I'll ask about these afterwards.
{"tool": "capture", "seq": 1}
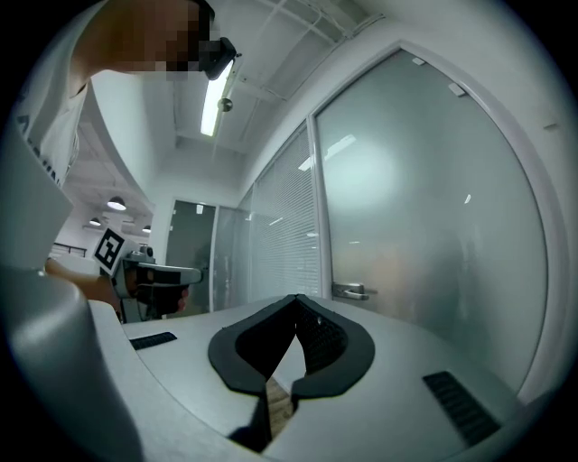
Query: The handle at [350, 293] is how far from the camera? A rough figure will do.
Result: Approximately 0.54 metres.
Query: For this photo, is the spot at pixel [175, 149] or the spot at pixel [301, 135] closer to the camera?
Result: The spot at pixel [301, 135].
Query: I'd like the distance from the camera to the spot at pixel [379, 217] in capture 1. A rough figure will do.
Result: Approximately 0.50 metres.
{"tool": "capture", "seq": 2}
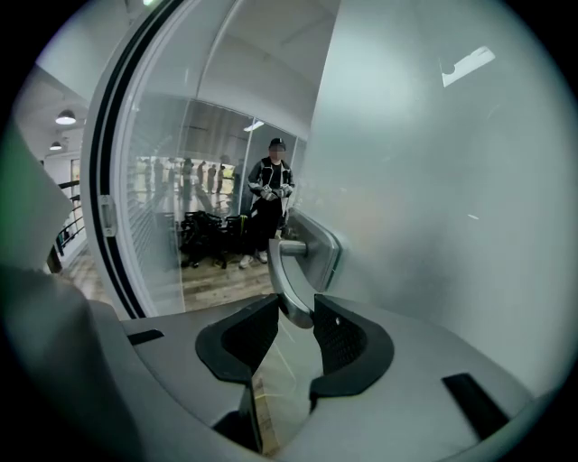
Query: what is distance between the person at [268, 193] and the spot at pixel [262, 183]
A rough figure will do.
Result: Approximately 0.17 metres.
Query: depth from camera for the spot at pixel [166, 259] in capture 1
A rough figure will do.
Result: Approximately 1.82 metres.
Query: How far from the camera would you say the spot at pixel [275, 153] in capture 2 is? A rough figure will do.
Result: Approximately 1.41 metres.
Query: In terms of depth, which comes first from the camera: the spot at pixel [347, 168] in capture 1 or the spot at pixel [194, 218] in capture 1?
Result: The spot at pixel [347, 168] in capture 1.
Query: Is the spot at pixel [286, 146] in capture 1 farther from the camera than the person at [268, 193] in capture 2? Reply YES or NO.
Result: NO.
